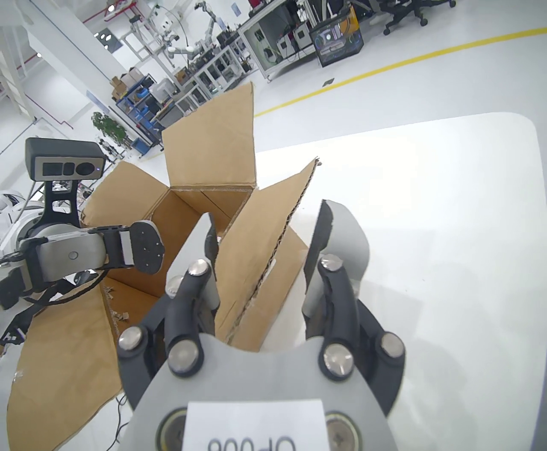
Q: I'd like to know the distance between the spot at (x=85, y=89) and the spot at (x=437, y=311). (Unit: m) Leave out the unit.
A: 6.56
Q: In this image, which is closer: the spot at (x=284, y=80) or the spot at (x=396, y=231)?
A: spot at (x=396, y=231)
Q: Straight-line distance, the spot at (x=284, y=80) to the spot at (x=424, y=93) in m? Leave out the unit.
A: 2.28
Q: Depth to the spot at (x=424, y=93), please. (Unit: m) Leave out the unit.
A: 1.27
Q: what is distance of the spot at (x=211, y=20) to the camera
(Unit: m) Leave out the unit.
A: 4.16
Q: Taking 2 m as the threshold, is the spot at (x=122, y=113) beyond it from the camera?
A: yes
